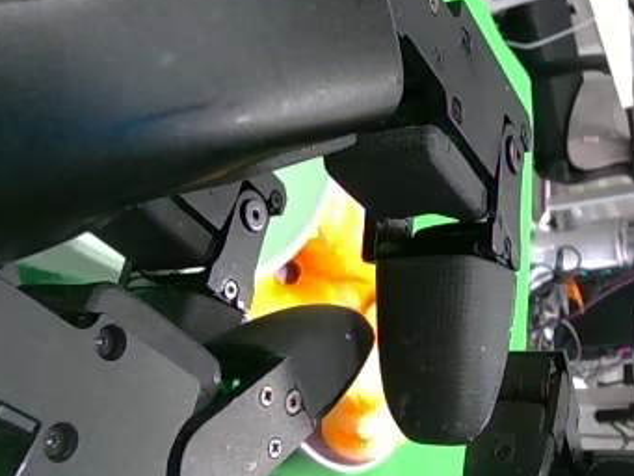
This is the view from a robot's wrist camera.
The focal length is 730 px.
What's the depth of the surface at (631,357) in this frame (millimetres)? approx. 2734 mm
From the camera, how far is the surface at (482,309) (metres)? approx. 0.136 m
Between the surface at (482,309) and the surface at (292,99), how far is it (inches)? approx. 2.6 in
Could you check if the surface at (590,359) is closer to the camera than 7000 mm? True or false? true
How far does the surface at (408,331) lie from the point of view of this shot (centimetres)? approx. 13.8 cm
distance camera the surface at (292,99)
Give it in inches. approx. 3.4 in
